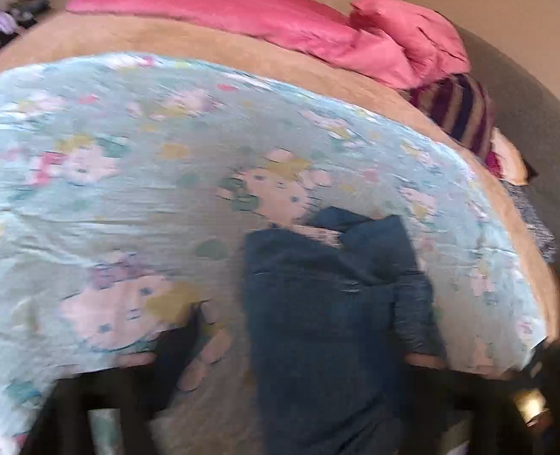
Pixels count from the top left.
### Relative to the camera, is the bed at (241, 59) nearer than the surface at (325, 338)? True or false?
false

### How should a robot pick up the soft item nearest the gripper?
Pinch a raised fold or edge of the fabric, without grabbing the sheet underneath, and lift slowly.

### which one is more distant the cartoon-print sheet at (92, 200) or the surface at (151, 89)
the surface at (151, 89)

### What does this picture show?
A dark blue piece of folded fabric, possibly clothing, lies on a light blue cartoon-print sheet, with pink fabric and a striped item in the background and blurry dark gripper parts along the bottom edge.

